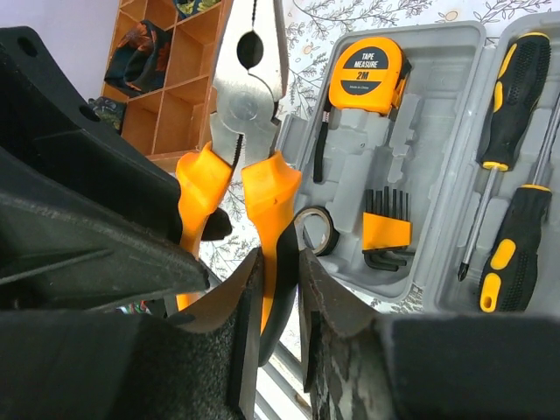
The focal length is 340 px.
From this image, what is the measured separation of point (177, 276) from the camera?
0.124 meters

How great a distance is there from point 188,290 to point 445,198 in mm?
174

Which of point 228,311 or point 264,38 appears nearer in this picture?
point 228,311

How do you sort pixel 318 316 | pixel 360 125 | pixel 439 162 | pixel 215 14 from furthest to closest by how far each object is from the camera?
pixel 215 14
pixel 360 125
pixel 439 162
pixel 318 316

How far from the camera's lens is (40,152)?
14.6cm

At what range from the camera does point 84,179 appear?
0.491 ft

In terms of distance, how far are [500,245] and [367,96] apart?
142mm

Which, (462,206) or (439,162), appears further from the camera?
(439,162)

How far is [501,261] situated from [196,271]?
0.170 meters

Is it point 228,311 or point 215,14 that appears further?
point 215,14

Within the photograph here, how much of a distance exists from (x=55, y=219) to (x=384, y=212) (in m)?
0.207

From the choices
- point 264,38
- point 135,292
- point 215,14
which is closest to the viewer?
point 264,38

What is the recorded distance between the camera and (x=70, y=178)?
0.150 metres

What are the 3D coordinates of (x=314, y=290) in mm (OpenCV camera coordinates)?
(9, 21, 95)

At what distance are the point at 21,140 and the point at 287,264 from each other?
0.121 m

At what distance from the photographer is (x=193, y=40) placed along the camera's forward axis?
0.435m

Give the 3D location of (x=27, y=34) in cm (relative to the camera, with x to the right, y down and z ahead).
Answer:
(-10.4, -7.3, 13.8)

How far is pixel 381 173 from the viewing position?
0.262 metres

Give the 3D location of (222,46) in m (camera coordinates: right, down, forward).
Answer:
(-0.019, -0.052, 0.107)

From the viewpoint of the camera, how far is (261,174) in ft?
0.393

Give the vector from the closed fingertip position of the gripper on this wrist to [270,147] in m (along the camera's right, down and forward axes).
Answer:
(-0.004, -0.041, -0.031)

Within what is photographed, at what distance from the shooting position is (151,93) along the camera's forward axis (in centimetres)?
42.1

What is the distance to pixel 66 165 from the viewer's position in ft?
0.484

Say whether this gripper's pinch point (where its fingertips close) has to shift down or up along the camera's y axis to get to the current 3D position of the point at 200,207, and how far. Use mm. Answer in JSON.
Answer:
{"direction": "up", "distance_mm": 21}

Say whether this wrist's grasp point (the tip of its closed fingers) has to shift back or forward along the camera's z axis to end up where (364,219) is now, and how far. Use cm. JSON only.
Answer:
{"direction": "forward", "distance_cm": 11.2}

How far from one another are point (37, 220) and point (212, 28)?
1.220 feet

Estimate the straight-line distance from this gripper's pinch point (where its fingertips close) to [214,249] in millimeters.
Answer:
239
